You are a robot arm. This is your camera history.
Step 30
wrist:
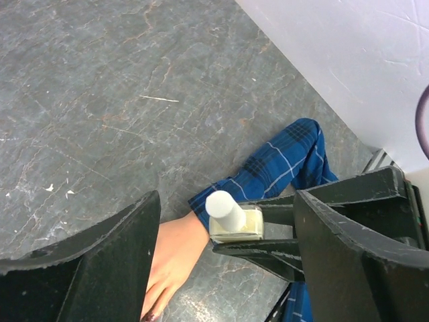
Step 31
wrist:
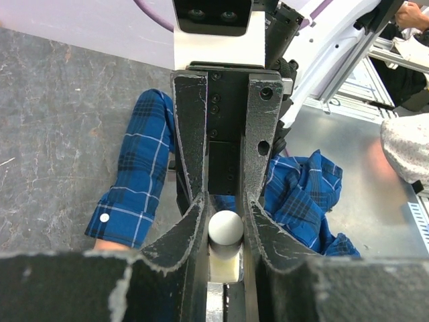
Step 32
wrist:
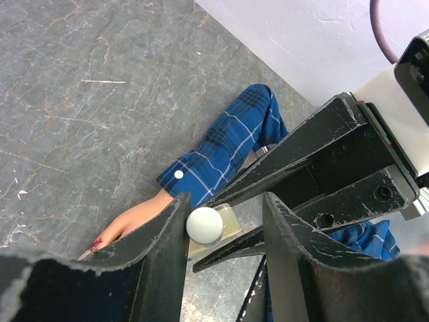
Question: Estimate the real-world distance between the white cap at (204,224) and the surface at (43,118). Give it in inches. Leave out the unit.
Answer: 15.4

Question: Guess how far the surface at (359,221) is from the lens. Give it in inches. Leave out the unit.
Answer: 5.8

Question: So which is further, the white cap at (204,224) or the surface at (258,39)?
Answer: surface at (258,39)

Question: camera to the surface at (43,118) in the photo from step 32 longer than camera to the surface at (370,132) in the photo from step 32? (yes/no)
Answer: Yes.

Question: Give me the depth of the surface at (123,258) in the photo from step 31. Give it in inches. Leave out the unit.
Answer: 1.4

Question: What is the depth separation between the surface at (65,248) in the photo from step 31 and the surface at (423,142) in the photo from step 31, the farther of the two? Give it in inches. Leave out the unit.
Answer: 9.2

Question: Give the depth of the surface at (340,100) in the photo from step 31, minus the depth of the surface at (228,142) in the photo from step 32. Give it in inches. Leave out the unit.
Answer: 15.4

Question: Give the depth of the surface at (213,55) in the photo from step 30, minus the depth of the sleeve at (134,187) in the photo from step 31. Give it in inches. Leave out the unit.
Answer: 6.1

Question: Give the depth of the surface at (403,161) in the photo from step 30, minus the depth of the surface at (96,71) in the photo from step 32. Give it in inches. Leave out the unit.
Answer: 8.5

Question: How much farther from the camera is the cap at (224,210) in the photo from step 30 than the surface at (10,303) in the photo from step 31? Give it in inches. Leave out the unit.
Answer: 4.9

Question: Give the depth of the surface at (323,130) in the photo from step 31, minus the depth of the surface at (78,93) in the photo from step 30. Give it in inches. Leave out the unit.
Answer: 11.9

